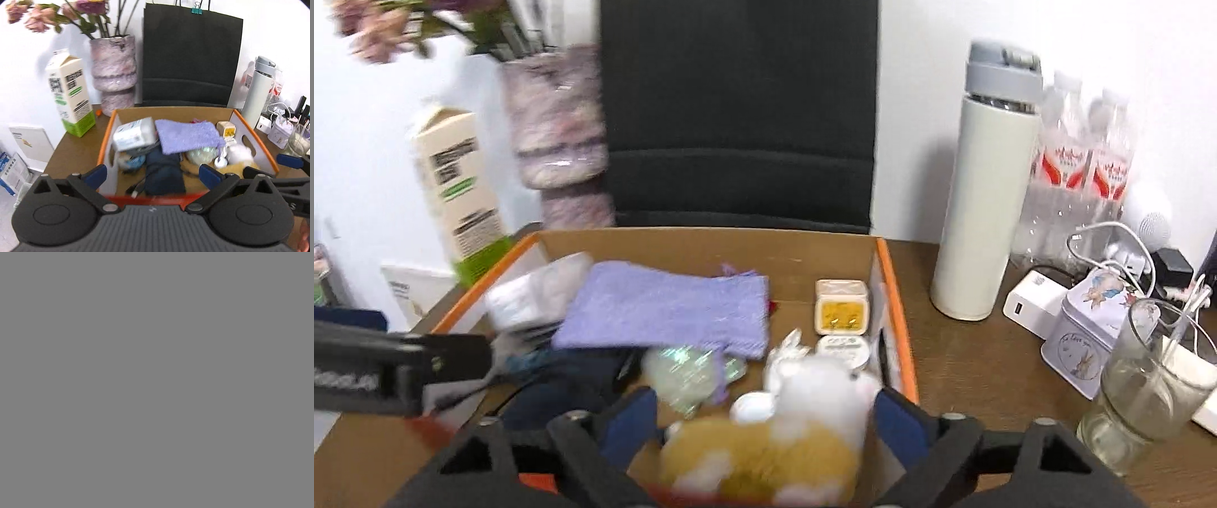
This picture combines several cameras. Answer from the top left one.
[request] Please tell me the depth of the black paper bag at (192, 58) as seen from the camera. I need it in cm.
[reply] 32.4 cm
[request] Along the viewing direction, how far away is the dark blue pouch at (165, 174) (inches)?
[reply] 9.7 in
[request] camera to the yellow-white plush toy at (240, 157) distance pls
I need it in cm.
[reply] 25.6 cm
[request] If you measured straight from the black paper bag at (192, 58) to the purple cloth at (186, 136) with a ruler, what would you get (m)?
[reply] 0.198 m
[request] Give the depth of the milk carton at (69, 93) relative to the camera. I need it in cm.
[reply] 28.9 cm
